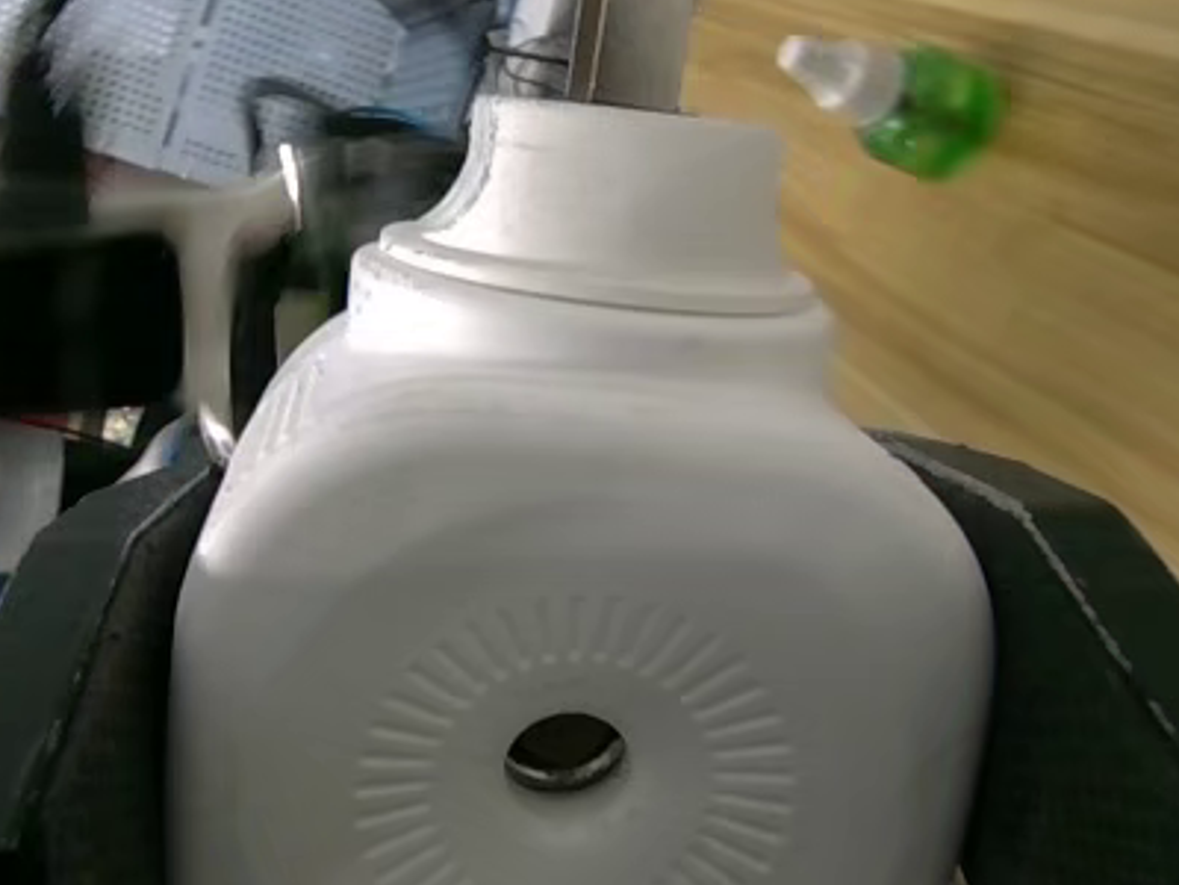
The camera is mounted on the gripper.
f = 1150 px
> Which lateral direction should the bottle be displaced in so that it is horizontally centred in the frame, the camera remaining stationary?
left
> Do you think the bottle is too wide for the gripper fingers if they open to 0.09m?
no
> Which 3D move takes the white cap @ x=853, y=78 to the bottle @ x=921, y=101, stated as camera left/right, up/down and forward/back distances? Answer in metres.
right: 0.027, then down: 0.007, then forward: 0.005
